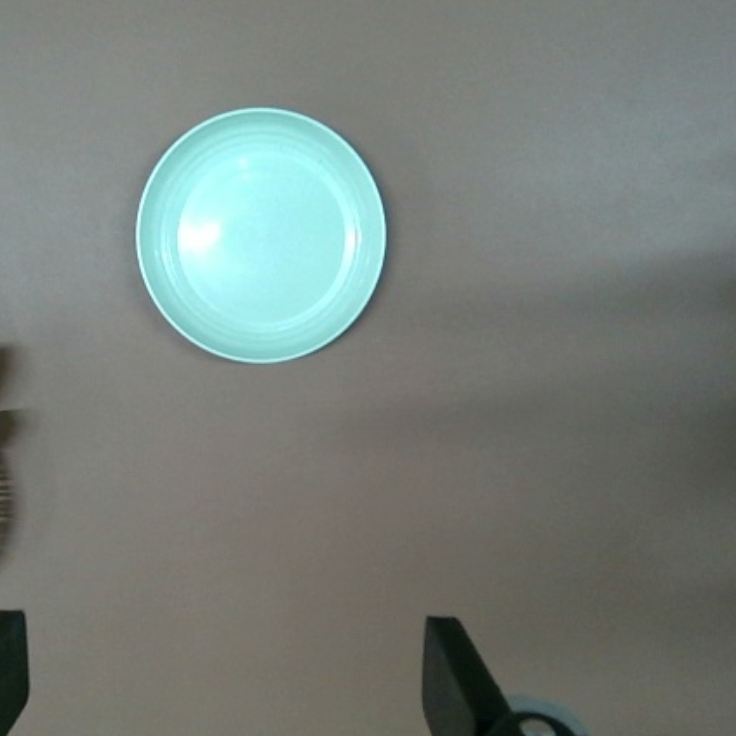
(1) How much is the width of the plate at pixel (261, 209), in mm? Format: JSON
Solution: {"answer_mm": 198}
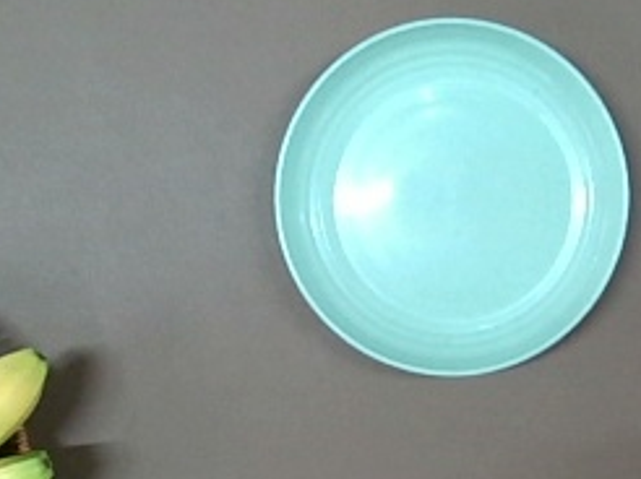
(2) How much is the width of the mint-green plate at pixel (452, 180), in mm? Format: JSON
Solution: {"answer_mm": 198}
